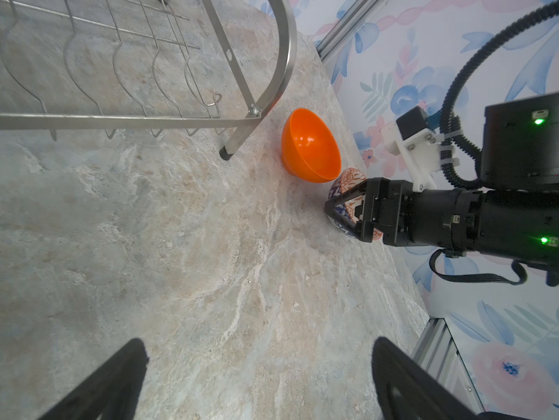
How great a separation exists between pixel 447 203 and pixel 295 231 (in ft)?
0.58

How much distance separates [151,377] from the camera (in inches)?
6.93

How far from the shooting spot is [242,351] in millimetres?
234

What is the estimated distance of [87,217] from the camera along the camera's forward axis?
0.595 ft

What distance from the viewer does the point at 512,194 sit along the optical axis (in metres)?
0.22

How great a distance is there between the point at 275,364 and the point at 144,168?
238mm

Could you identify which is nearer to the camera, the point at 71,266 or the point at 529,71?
the point at 71,266

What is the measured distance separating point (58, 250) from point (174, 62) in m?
0.25

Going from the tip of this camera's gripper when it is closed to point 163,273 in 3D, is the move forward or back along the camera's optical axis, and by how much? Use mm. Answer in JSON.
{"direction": "forward", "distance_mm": 113}

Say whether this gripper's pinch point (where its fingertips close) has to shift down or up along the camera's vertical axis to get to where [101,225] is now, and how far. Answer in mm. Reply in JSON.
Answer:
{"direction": "up", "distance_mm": 40}

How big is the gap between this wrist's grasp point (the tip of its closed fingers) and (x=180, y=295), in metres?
0.15

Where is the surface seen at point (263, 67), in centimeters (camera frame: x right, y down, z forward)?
(-3.2, -24.5, 43.4)

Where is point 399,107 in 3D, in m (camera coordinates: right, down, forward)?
(0.289, -0.233, 0.605)

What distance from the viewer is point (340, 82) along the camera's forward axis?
2.264 ft

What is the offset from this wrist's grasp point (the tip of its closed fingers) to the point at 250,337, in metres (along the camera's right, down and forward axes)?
(-0.024, 0.074, 0.150)

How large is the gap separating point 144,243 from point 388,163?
61.4cm

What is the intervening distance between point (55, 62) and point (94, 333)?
0.23 m

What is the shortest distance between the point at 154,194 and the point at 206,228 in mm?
62

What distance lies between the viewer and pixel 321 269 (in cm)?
35.6

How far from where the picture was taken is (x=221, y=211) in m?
0.27

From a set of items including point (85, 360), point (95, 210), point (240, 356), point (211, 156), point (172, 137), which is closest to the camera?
point (85, 360)

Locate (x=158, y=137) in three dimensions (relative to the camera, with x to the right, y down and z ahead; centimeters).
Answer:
(-13.4, -7.4, 24.8)

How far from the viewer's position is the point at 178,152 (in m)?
0.26

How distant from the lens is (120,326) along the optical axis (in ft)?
0.57

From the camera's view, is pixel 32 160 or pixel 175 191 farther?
pixel 175 191

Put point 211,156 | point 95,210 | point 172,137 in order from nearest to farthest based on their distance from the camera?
point 95,210
point 172,137
point 211,156

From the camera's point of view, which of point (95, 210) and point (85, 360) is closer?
point (85, 360)
